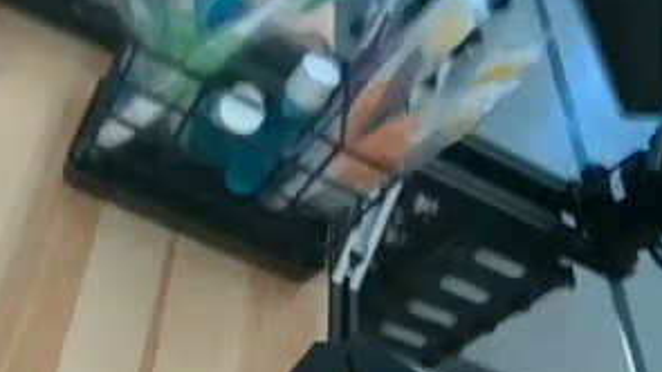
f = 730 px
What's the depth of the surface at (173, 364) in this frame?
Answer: 352 mm
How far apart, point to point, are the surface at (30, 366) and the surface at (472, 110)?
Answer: 227 mm
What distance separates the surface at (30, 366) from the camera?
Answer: 311 mm
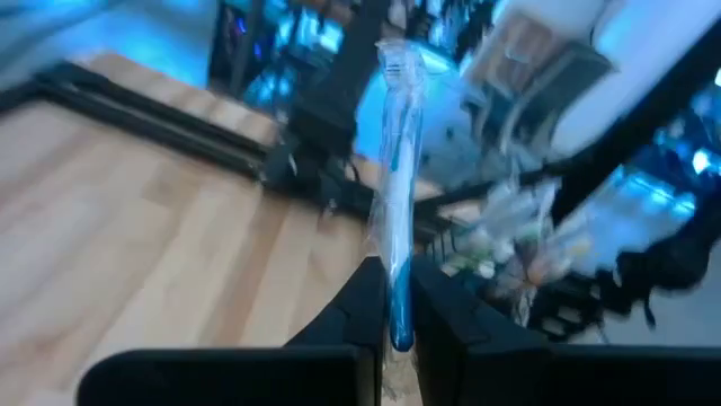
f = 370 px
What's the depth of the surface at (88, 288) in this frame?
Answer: 339 mm
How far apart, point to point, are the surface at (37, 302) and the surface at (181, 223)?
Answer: 151 mm
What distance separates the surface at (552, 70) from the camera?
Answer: 2125 mm
